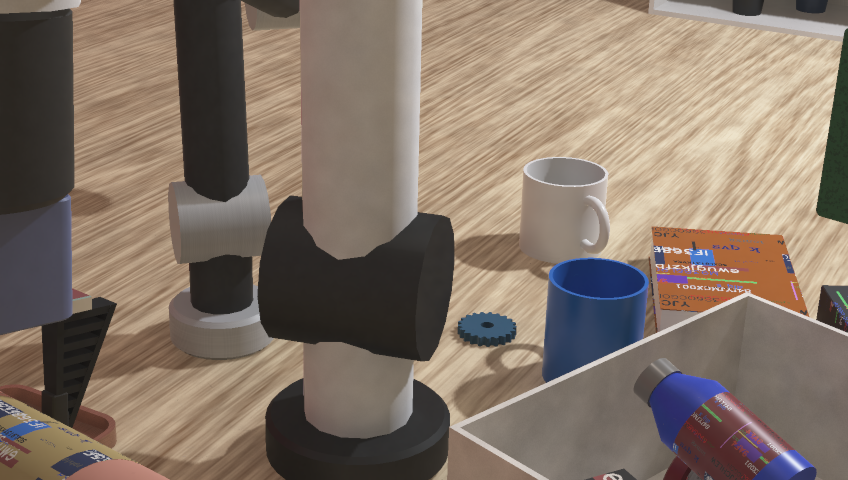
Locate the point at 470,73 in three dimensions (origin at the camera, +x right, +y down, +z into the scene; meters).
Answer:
(0.065, -0.235, 1.936)

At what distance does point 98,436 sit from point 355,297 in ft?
0.776

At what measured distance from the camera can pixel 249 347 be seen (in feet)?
3.757

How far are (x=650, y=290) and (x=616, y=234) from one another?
134 mm

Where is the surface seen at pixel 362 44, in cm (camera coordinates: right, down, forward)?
(-3.8, -12.2, 85.6)

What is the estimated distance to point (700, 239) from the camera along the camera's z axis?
1323 mm

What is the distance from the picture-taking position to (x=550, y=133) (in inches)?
67.13

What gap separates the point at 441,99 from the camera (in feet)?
5.975

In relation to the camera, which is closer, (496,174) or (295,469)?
(295,469)

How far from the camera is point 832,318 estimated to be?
46.35 inches

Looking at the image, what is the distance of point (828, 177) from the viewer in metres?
0.599

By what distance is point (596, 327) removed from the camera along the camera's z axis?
1.074 m

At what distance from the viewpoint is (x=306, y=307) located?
926mm

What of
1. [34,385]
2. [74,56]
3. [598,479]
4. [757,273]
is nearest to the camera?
[598,479]

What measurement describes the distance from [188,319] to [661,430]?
451 millimetres

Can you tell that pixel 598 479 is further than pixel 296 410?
No

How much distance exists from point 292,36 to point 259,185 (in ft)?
3.300
